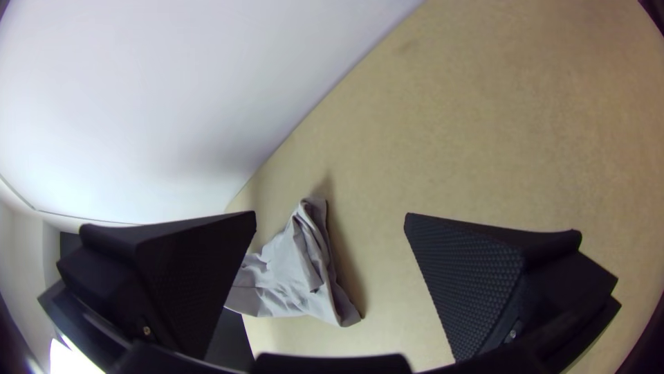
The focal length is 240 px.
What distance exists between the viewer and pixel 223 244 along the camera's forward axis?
0.249 feet

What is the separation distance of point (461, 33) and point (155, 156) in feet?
2.05

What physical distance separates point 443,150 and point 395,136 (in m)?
0.07

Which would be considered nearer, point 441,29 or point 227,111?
point 441,29

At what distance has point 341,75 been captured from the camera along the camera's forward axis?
15.78 inches

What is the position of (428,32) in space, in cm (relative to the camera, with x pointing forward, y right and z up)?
(24.7, 12.1, 15.6)

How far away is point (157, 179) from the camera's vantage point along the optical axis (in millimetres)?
533

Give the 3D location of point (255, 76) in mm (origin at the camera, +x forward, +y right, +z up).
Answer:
(357, -122, 133)

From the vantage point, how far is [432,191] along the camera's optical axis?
236 millimetres

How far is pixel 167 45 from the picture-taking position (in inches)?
9.58

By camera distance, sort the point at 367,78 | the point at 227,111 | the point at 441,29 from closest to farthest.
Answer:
the point at 441,29 < the point at 367,78 < the point at 227,111

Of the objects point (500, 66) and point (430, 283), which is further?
point (500, 66)

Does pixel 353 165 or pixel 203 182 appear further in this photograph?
pixel 203 182

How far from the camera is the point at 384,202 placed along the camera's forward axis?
0.939ft

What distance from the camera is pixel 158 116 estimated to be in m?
0.35

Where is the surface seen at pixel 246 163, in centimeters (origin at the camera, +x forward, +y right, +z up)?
(60.2, -22.2, -1.5)

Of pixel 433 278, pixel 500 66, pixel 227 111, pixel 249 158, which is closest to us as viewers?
pixel 433 278

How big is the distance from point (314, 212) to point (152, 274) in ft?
1.11

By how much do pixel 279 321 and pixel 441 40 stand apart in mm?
649

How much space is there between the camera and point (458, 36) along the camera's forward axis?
21.5cm

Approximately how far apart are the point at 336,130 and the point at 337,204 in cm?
11.5

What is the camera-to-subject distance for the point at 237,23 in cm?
25.9

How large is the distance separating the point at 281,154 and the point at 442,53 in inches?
15.06
